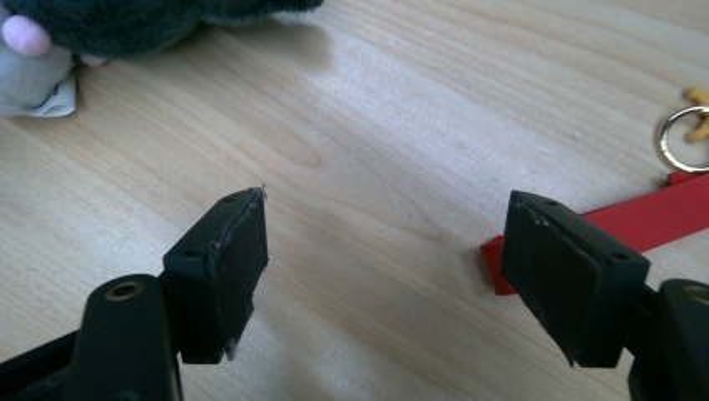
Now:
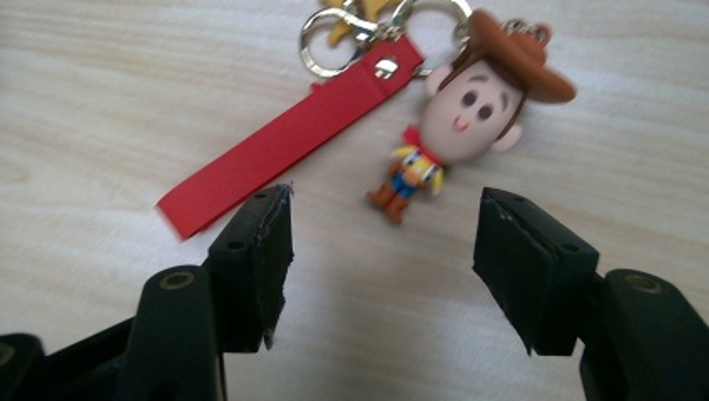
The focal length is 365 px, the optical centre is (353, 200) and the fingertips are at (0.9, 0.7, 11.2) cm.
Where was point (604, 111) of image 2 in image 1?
out of view
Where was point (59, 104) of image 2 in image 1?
[382, 102]
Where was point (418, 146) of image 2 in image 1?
out of view
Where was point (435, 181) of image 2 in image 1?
out of view
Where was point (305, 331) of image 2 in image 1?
out of view
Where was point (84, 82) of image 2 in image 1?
[417, 91]
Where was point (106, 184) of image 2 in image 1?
[406, 201]
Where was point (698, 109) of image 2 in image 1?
out of view
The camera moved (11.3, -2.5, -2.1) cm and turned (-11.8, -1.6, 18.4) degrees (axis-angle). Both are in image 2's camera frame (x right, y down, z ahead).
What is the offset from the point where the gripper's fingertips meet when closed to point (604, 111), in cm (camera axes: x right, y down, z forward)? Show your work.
In image 1: out of view, so can't triangulate
Depth ≈ 13.2 cm
Right of the camera = (x - centre x) × depth / focal length = (604 - 353) × 13.2 / 365 = 9.1 cm
Down from the camera = (y - centre y) × depth / focal length = (111 - 200) × 13.2 / 365 = -3.2 cm
Offset = (right, down, depth) - fingertips = (9.1, -3.2, 13.2) - (0.9, 0.7, 11.2) = (8.2, -3.9, 2.0) cm
Is that point where the fingertips would close? no
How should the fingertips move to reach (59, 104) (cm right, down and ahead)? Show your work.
In image 1: (382, 102)
Lens distortion: small
With the camera's turn undone = (382, 102) rotated by (11.8, 1.6, -18.4) degrees = (347, 10)
Parallax in x = 347 - 59 = 288 px
Pixels from centre = 347 - 353 = -6 px
Depth = (focal length × move right - pixels from centre × move ahead) / parallax = (365 × 11.3 - (-6) × (-2.1)) / 288 = (4124.5 - 12.6) / 288 = 4111.9 / 288 = 14.3 cm
Right of the camera ≈ -11.7 cm
Down from the camera ≈ -3.8 cm
Offset = (right, down, depth) - fingertips = (-11.7, -3.8, 14.3) - (0.9, 0.7, 11.2) = (-12.6, -4.5, 3.1) cm
Is that point where the fingertips would close? no
